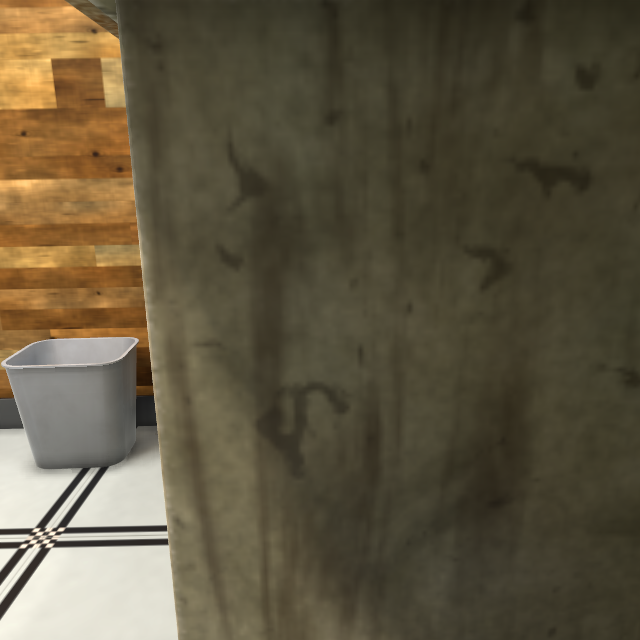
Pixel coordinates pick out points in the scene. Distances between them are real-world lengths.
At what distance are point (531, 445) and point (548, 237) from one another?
13.6 cm

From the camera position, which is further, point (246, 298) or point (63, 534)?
point (63, 534)

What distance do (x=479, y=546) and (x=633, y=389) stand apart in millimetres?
146

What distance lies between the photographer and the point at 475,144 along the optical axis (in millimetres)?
317

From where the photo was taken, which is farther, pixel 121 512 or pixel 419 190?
pixel 121 512

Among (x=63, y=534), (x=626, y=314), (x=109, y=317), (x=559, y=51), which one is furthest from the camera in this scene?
(x=109, y=317)

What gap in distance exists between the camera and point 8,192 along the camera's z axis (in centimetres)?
139.6

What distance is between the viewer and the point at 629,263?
334 millimetres

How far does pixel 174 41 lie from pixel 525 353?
0.900 ft

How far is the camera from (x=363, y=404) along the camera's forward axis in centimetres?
35.5

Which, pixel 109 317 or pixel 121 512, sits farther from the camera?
pixel 109 317

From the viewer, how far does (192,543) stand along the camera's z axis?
1.244 ft

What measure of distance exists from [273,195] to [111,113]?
3.989 ft

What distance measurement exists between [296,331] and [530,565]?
0.768 ft

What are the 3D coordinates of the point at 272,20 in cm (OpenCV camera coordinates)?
(-2.6, -16.2, 30.0)

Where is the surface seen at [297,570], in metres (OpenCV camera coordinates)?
(-0.016, 0.174, 0.386)

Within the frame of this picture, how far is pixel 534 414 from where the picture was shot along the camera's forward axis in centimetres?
35.8

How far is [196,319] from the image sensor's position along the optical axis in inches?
13.40

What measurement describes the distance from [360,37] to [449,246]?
0.415ft

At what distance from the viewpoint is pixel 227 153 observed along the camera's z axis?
1.038ft

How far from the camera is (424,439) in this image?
1.187ft

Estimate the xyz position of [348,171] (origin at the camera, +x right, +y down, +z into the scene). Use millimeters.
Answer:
(16, -86, 319)

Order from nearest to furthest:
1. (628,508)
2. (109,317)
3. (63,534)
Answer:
(628,508) < (63,534) < (109,317)
